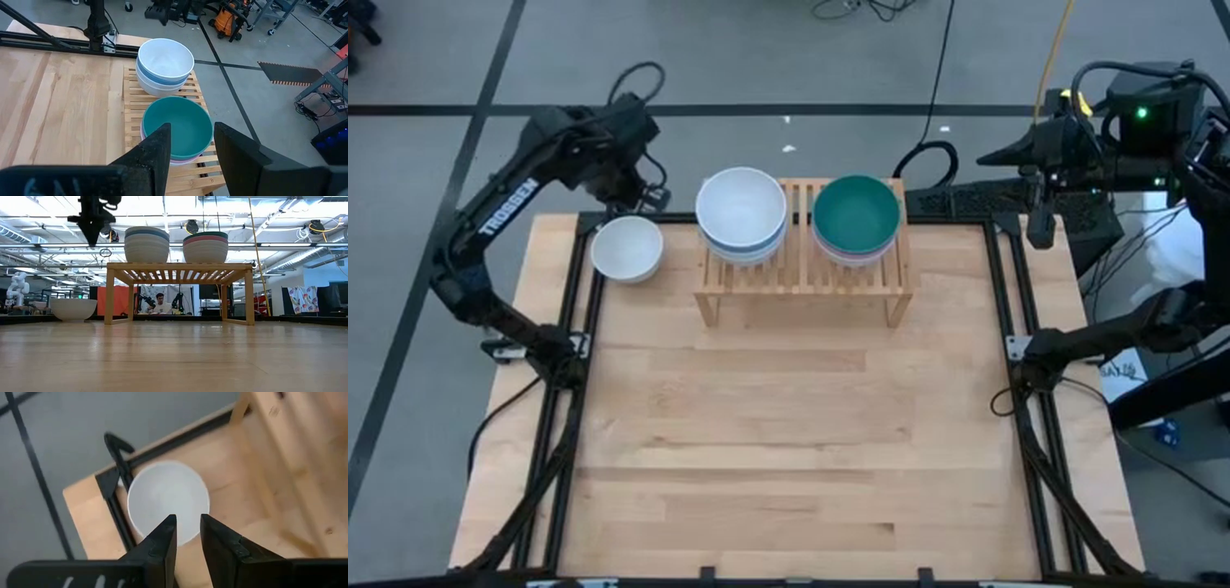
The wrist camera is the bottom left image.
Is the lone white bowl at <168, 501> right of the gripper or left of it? left
